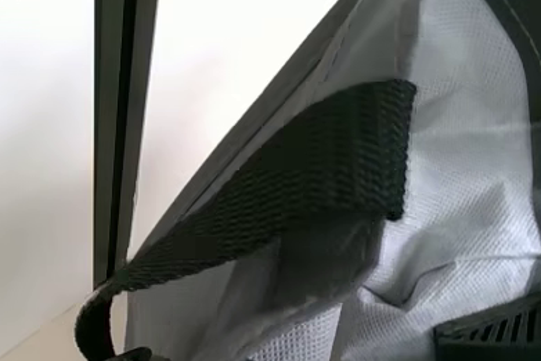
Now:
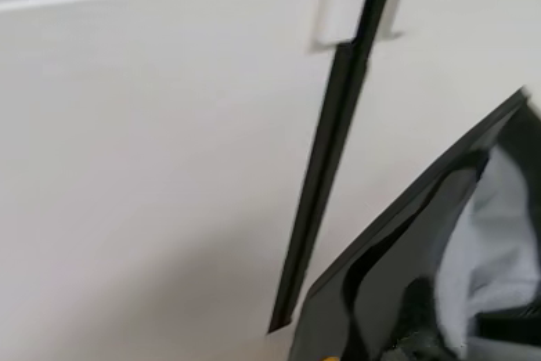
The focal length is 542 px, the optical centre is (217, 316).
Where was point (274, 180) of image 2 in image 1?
[38, 57]
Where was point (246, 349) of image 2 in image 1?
[69, 317]
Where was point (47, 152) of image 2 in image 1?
out of view
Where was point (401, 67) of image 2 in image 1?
out of view
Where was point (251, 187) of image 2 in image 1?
out of view
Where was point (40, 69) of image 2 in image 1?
out of view
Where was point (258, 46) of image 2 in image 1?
out of view
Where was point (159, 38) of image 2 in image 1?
out of view
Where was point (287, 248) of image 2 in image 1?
[97, 170]
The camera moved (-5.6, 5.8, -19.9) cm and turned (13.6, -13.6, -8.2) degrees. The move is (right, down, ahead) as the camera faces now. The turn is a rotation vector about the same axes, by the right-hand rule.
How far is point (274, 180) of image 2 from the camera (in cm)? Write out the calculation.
Same point in image 1: (38, 57)
Lens distortion: small
With the camera's turn undone = (38, 57) rotated by (-13.6, 13.6, 8.2) degrees = (206, 197)
Shift in x = 206 - 274 = -68 px
Pixels from centre = 206 - 217 = -11 px
Depth = (focal length · move right - pixels from centre · move ahead) / shift = (542 · (-5.6) - (-11) · (-19.9)) / (-68) = (-3035.2 - 218.9) / (-68) = -3254.1 / (-68) = 47.9 cm
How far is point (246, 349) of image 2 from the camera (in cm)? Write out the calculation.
Same point in image 1: (69, 317)
Lens distortion: small
With the camera's turn undone = (69, 317) rotated by (-13.6, 13.6, 8.2) degrees = (191, 434)
Shift in y = 434 - 349 = 85 px
Pixels from centre = 434 - 316 = 118 px
Depth = (focal length · move down - pixels from centre · move ahead) / shift = (542 · 5.8 - 118 · (-19.9)) / 85 = (3143.6 - (-2348.2)) / 85 = 5491.8 / 85 = 64.6 cm
